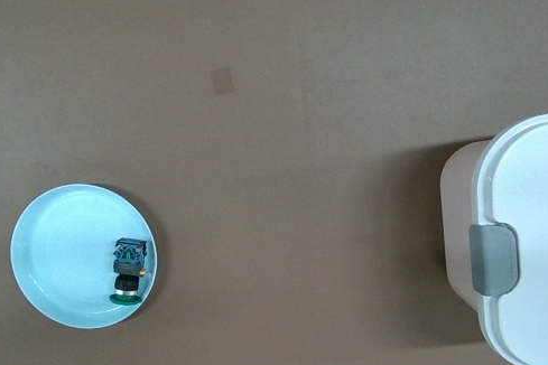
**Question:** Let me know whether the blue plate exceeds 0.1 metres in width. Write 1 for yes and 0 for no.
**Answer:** 1

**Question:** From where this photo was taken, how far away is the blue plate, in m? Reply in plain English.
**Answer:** About 0.549 metres from the camera.

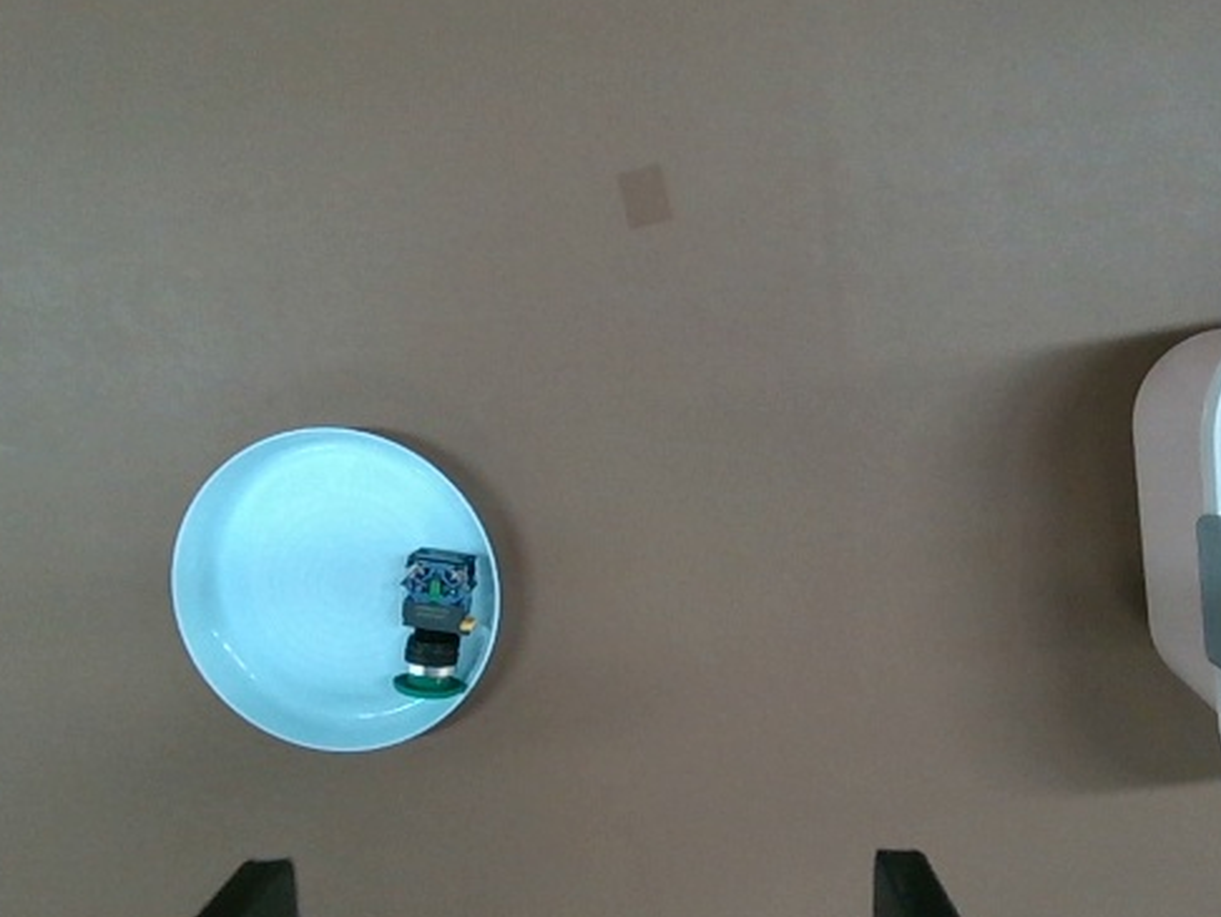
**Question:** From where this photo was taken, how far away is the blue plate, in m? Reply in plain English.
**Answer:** About 0.550 metres from the camera.

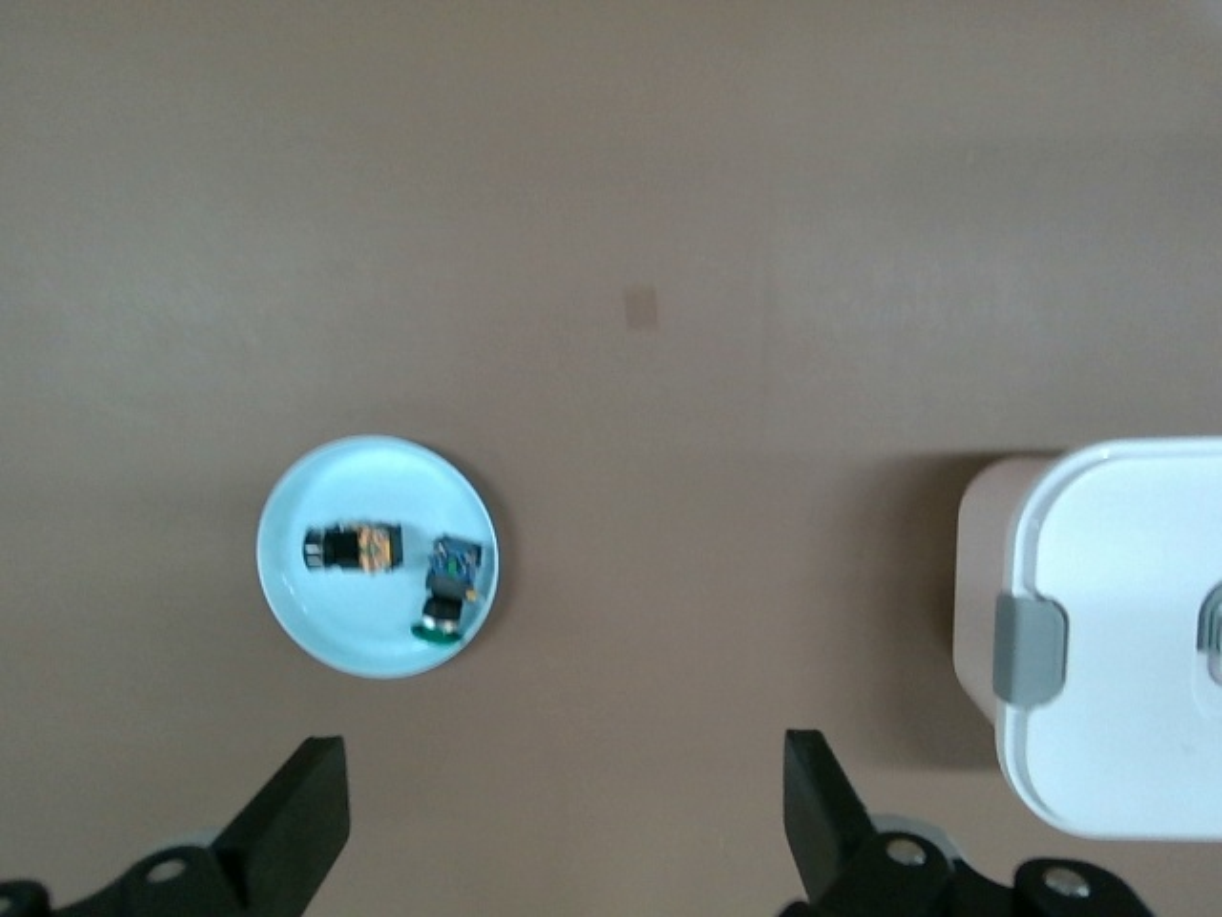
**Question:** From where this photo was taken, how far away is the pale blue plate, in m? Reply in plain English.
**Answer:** About 0.583 metres from the camera.

